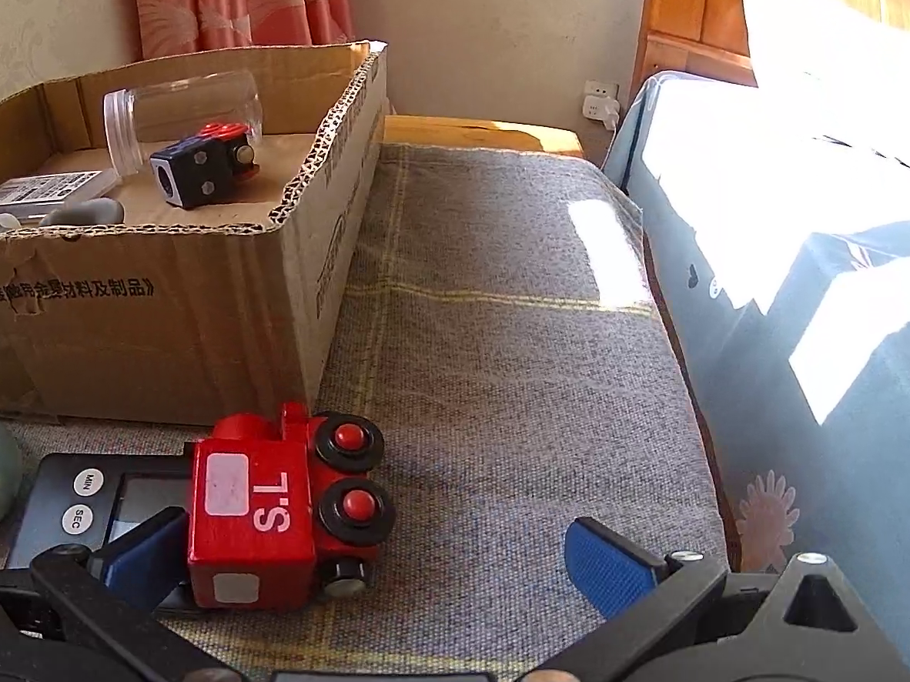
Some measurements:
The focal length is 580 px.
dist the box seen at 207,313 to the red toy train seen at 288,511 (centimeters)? A string stretched from the box seen at 207,313 to the red toy train seen at 288,511 would measure 5.9cm.
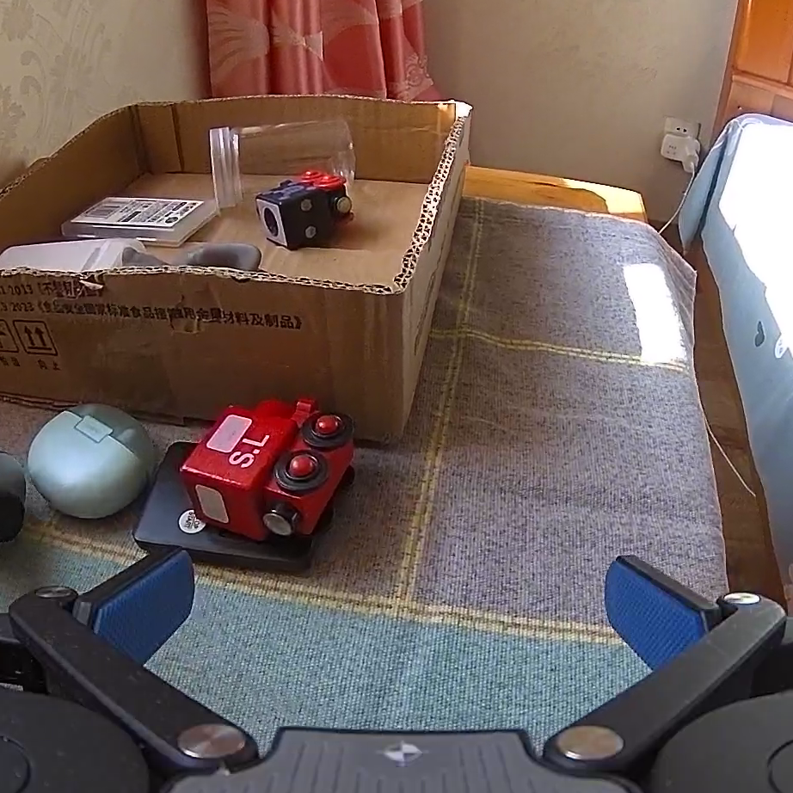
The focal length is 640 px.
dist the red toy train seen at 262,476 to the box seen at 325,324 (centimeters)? A string stretched from the red toy train seen at 262,476 to the box seen at 325,324 would measure 5.7cm.
